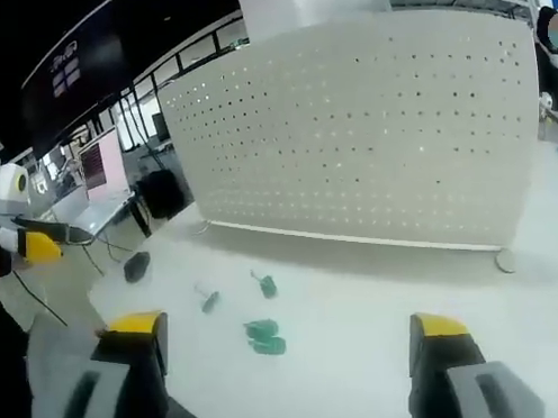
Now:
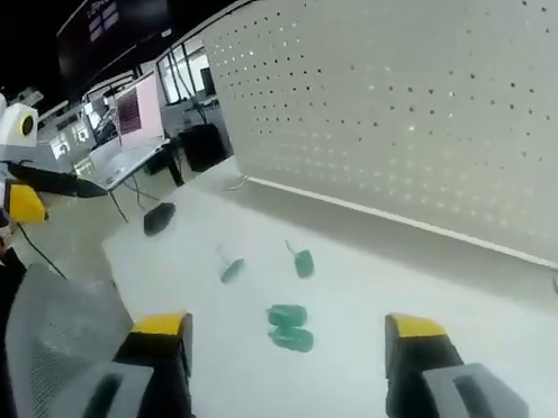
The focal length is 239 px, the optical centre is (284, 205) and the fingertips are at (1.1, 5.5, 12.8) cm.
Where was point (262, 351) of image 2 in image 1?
[245, 359]
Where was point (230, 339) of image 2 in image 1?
[217, 355]
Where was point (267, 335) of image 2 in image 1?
[247, 344]
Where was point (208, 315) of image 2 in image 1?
[196, 339]
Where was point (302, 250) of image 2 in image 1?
[265, 276]
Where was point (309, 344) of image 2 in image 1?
[283, 348]
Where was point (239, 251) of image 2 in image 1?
[213, 285]
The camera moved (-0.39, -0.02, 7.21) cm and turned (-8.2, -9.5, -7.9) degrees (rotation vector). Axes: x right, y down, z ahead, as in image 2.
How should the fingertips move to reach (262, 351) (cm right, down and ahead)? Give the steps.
In image 1: (245, 359)
Lens distortion: too large to triangulate
Depth ~ 22.3 cm
Right of the camera ~ -2.4 cm
Down from the camera ~ 15.9 cm
From the fingertips = (right, down, depth) - fingertips = (-2.4, 15.9, 22.3) - (1.1, 5.5, 12.8) = (-3.5, 10.4, 9.5) cm
If I closed now, would that point be between the fingertips? no
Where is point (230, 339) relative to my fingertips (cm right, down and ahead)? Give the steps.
In image 1: (217, 355)
Lens distortion: too large to triangulate
Depth ~ 24.0 cm
Right of the camera ~ -6.4 cm
Down from the camera ~ 15.7 cm
From the fingertips = (right, down, depth) - fingertips = (-6.4, 15.7, 24.0) - (1.1, 5.5, 12.8) = (-7.5, 10.2, 11.2) cm
If I closed now, would that point be between the fingertips? no
